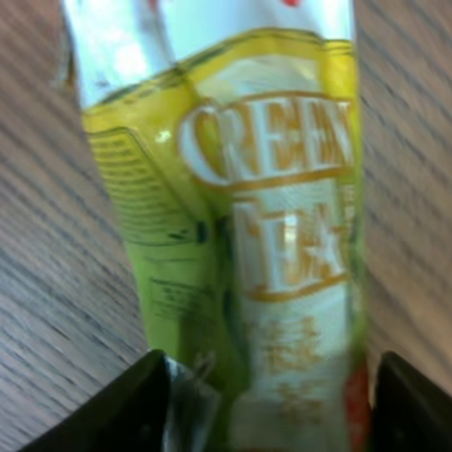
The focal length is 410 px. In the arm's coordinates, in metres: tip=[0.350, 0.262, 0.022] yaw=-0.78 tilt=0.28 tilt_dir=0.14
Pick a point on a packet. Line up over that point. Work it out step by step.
Packet: at (216, 80)
Going straight down, the gripper lands at: (269, 373)
Error right in the image ≈ -0.011 m
Error up in the image ≈ 0.062 m
Image right, in the arm's axes = (cos(yaw), sin(yaw)) = (cos(-0.78), sin(-0.78)) = (0.711, -0.703)
Image up, in the arm's axes = (-sin(yaw), cos(yaw)) = (0.703, 0.711)
Move = error right × image right + error up × image up = -0.011 × (0.711, -0.703) + 0.062 × (0.703, 0.711) = (0.036, 0.052) m
Goal = tip + move = (0.350, 0.262) + (0.036, 0.052) = (0.386, 0.314) m
Distance to move = √(0.036² + 0.052²) = 0.063 m
Already lined up (within 0.02 m)? 0.063 ≥ 0.02, so no
